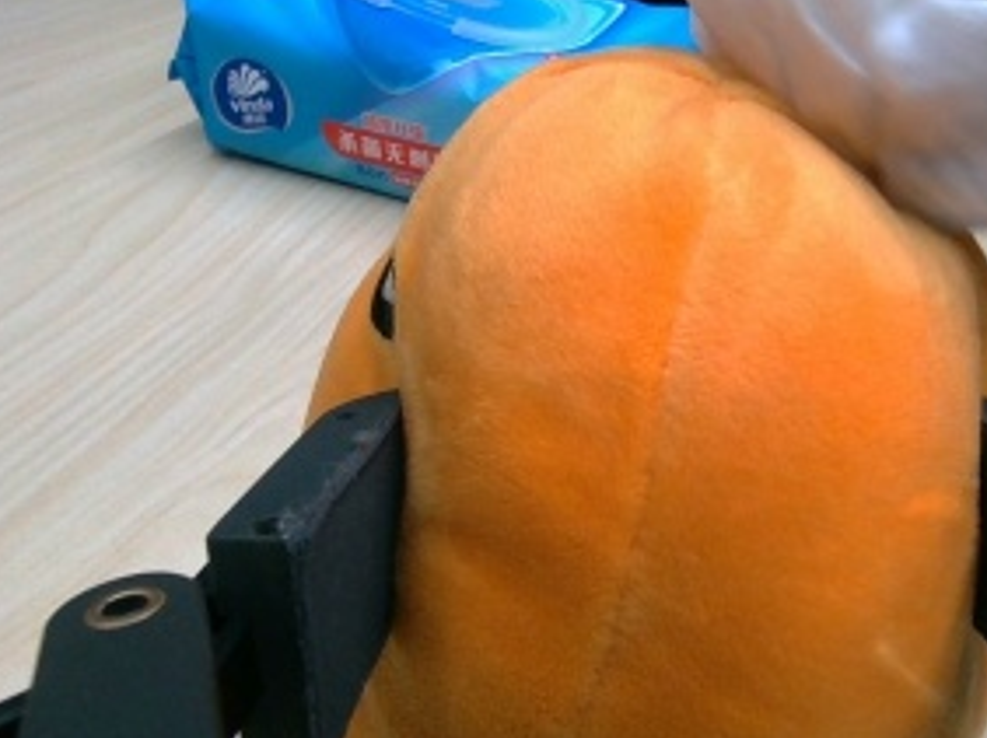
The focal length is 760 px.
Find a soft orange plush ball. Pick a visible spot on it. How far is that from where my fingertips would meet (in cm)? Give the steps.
Where the fingertips would meet: pixel (670, 439), depth ≈ 11.4 cm
Soft orange plush ball: pixel (694, 341), depth ≈ 7.1 cm
Forward = object depth - fingertip depth = 7.1 - 11.4 = -4.3 cm
Right of the fingertips ≈ -0.1 cm
Down from the fingertips ≈ -1.2 cm
Distance = √(forward² + right² + down²) = √((-4.3)² + (-0.1)² + (-1.2)²) = 4.5 cm
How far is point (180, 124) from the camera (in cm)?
33.7
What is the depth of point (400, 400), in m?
0.084
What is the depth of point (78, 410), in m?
0.209
